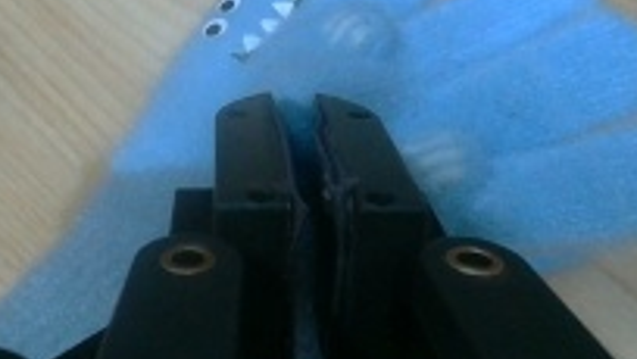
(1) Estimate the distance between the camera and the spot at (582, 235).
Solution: 178 millimeters.
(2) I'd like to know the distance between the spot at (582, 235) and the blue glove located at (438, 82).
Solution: 52 millimeters.
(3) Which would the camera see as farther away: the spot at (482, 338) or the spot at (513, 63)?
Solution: The spot at (513, 63).
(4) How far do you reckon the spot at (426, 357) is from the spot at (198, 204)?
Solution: 37 millimeters.
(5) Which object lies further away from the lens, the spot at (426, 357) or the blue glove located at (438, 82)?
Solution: The blue glove located at (438, 82).
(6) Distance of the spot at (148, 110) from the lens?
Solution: 188 millimeters.
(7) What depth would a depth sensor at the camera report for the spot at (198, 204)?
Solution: 95 millimeters.
